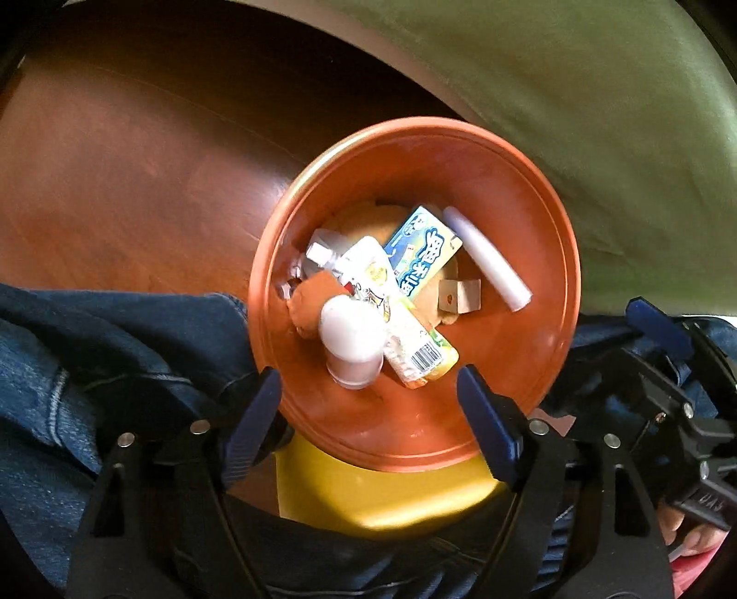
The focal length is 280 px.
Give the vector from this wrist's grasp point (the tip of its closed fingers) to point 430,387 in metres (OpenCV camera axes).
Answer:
(0.052, 0.040, 0.100)

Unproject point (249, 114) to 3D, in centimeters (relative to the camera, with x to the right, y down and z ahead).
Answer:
(-16.7, -25.7, 30.5)

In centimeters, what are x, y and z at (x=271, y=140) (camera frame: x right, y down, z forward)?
(-13.3, -21.5, 32.3)

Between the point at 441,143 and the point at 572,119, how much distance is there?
3.32 inches

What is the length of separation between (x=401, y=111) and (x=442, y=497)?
0.484 m

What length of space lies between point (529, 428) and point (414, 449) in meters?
0.125

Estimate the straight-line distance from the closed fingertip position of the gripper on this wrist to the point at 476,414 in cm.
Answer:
5.5

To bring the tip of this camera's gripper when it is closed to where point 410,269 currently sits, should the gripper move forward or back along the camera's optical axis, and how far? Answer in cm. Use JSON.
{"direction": "forward", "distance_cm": 9.7}

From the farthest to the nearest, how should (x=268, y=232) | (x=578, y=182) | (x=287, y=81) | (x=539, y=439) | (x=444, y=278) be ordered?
(x=287, y=81)
(x=444, y=278)
(x=578, y=182)
(x=268, y=232)
(x=539, y=439)

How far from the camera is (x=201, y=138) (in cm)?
29.6

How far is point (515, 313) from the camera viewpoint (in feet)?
0.782

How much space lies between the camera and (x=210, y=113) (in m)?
0.289

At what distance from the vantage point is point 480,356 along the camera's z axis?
0.826 ft

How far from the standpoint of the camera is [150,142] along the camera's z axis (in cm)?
27.3

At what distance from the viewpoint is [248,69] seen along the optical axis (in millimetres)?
284

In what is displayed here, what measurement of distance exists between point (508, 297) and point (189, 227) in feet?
1.273

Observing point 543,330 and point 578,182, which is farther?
point 543,330

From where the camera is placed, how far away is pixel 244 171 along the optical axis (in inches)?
12.78

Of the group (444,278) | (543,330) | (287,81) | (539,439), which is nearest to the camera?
(539,439)

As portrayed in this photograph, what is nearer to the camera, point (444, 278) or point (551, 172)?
point (551, 172)

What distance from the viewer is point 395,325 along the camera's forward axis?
21.1cm

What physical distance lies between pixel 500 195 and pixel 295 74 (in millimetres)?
343

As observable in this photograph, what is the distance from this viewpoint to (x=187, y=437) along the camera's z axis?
0.207 feet

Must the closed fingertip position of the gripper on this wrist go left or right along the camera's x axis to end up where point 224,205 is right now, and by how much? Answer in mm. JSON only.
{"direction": "left", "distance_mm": 194}

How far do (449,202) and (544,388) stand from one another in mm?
172

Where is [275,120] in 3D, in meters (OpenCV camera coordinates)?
(-0.130, -0.245, 0.317)

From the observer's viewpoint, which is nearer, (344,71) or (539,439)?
(539,439)
